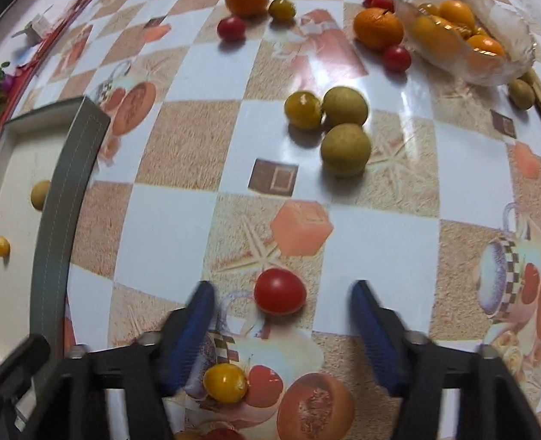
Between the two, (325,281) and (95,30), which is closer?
(325,281)

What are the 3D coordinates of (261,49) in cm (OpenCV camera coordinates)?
(-0.8, -13.0, 17.2)

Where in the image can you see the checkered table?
[185,227]

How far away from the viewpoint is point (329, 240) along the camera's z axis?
13.3 centimetres

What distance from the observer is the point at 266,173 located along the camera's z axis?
147mm

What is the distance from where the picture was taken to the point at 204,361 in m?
0.13

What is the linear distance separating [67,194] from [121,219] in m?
0.05

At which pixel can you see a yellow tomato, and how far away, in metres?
(224, 382), 0.110 metres

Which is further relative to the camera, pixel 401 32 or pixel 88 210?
pixel 88 210

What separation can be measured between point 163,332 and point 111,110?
0.20 m

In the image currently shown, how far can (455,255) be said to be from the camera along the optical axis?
0.12m

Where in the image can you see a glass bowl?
[504, 67]

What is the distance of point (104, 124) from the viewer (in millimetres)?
177

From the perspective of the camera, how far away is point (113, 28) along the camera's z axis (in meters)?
0.23

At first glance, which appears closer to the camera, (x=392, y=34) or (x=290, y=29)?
(x=392, y=34)

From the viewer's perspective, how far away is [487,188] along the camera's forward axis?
0.402ft

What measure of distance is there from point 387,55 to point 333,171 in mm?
100

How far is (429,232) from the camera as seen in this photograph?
12.4 centimetres

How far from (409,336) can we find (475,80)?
174 millimetres

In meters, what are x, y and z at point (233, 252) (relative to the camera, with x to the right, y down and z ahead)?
(-0.020, 0.017, 0.140)
